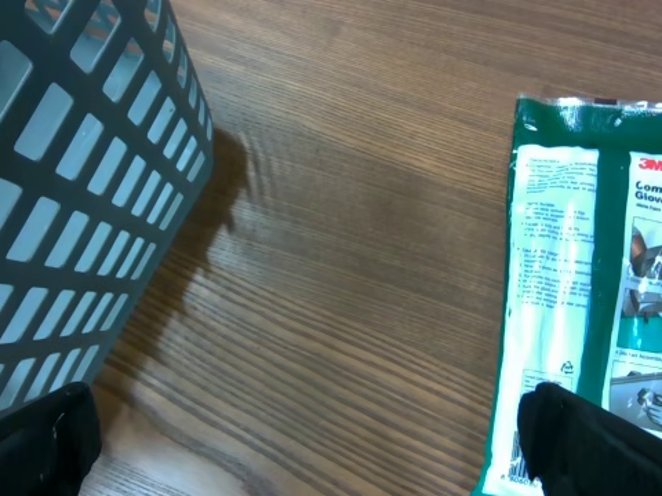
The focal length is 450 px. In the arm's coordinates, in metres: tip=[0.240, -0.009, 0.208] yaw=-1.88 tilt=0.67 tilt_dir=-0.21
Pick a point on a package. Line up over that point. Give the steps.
Package: pixel (619, 164)
Where the gripper would land: (339, 365)
Error right in the picture ≈ 0.191 m
Error up in the picture ≈ 0.135 m
Picture right, in the arm's axes = (cos(yaw), sin(yaw)) = (cos(-1.88), sin(-1.88)) = (-0.304, -0.953)
Picture up, in the arm's axes = (-sin(yaw), cos(yaw)) = (0.953, -0.304)
Move = error right · picture right + error up · picture up = 0.191 · (-0.304, -0.953) + 0.135 · (0.953, -0.304) = (0.071, -0.223) m
Goal = tip + move = (0.240, -0.009) + (0.071, -0.223) = (0.311, -0.232) m
Distance to move = √(0.071² + (-0.223)²) = 0.234 m
Lined up before moving (within 0.02 m)? 0.234 ≥ 0.02, so no
